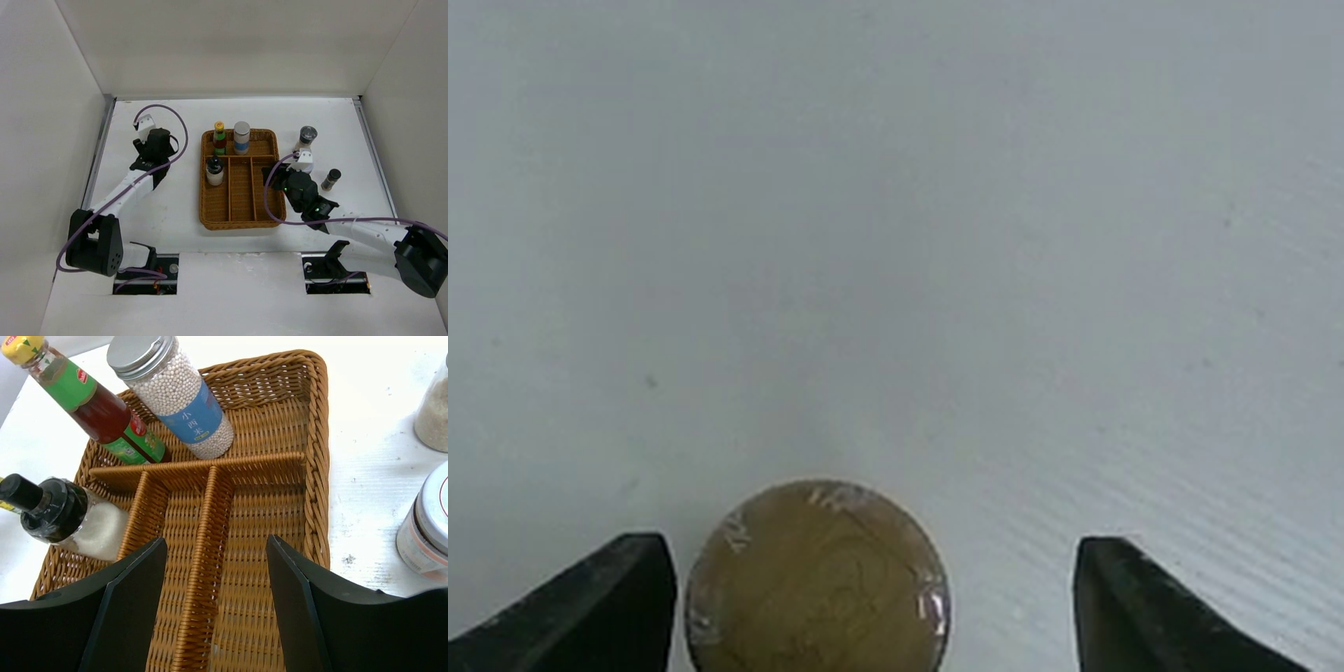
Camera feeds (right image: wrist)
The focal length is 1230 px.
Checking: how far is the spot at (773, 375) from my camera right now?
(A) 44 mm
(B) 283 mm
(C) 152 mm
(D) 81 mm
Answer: B
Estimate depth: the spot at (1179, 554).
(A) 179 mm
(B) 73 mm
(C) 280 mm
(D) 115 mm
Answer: C
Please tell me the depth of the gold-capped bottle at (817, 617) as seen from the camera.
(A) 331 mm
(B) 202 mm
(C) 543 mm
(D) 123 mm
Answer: D
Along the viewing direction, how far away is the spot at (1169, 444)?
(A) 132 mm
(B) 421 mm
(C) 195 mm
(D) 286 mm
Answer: D
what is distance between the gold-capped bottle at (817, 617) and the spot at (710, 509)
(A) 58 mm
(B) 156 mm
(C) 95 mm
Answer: B
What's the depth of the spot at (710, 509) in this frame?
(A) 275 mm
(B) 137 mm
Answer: A
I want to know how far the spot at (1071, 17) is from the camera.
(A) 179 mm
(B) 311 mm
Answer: B
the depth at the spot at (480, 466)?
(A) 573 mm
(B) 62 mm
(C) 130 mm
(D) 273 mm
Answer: D
